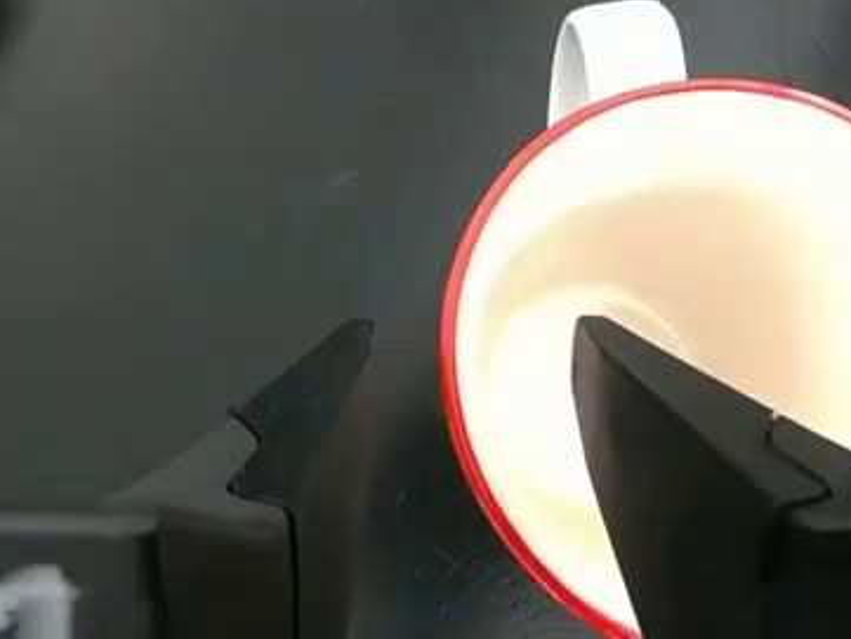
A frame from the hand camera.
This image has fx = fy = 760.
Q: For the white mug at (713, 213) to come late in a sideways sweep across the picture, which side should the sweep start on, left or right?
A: Left
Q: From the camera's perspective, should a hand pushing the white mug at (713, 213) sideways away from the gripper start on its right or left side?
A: Left
